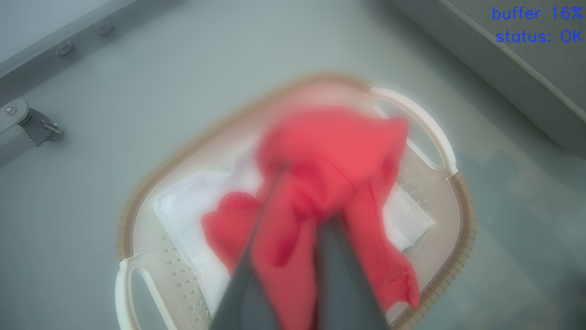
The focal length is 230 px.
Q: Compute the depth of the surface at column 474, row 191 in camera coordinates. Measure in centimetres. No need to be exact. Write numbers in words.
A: thirty-five centimetres
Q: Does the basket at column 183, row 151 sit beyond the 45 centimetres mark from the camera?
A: no
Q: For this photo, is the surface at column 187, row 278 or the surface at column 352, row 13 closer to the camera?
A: the surface at column 187, row 278
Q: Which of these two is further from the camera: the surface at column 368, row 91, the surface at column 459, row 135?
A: the surface at column 459, row 135
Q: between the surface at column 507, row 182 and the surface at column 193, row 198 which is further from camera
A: the surface at column 507, row 182
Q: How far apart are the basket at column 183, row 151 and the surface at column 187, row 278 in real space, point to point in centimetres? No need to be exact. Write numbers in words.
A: fourteen centimetres
